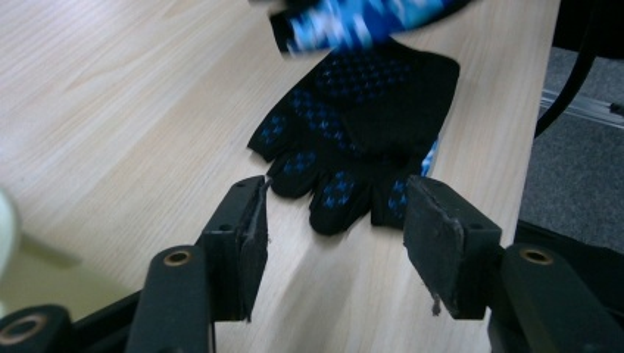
How distant is the black glove at pixel (353, 125) from the spot at (267, 172)?
A) 9 centimeters
B) 5 centimeters
B)
checking depth order, the spot at (267, 172) or the spot at (156, 264) nearer the camera?
A) the spot at (267, 172)
B) the spot at (156, 264)
B)
quick q: the black glove at pixel (353, 125) under 8 centimeters from the cam?
A) No
B) Yes
A)
closest to cam between the spot at (474, 193) and the spot at (409, 324)?
A) the spot at (409, 324)
B) the spot at (474, 193)
A)
What's the depth of the spot at (102, 290) in this frame?
A) 8 centimeters
B) 13 centimeters
C) 5 centimeters
B)
Distance from the spot at (409, 324) to the spot at (156, 264)?
A) 10 centimeters
B) 5 centimeters
A)
